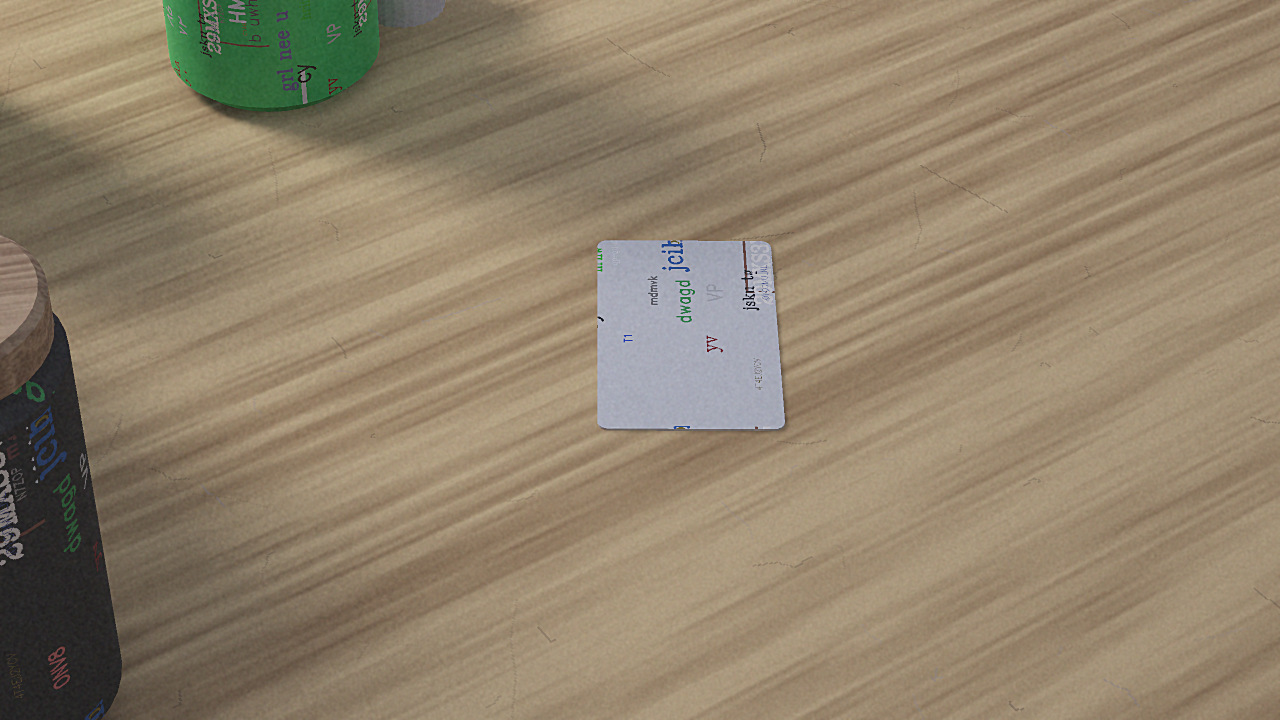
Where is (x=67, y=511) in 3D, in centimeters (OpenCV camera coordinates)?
(-13.4, 3.5, 61.8)

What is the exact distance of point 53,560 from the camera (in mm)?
620

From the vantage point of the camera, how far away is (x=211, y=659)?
689 millimetres

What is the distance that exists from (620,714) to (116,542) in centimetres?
15.0

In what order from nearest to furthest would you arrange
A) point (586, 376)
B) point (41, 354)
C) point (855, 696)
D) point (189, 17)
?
1. point (41, 354)
2. point (855, 696)
3. point (586, 376)
4. point (189, 17)

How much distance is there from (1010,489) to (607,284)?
14.3 centimetres

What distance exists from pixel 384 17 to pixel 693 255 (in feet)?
0.531

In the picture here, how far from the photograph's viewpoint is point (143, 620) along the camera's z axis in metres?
0.699

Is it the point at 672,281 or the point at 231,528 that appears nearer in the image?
the point at 231,528

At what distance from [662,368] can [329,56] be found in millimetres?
168

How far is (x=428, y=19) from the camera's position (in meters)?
0.910

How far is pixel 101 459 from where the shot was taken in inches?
29.31

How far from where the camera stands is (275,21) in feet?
2.755

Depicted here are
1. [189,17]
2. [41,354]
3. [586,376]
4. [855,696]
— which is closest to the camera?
[41,354]

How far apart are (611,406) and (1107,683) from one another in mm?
166

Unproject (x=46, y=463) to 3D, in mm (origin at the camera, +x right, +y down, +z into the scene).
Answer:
(-136, 24, 603)

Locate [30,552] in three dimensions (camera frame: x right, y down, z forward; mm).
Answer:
(-141, 45, 612)

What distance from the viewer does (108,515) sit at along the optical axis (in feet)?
2.388

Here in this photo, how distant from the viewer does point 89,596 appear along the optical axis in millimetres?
640

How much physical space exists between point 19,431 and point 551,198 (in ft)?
0.918

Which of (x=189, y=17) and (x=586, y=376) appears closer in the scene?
(x=586, y=376)

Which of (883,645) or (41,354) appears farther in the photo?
(883,645)

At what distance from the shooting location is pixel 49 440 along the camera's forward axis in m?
0.600
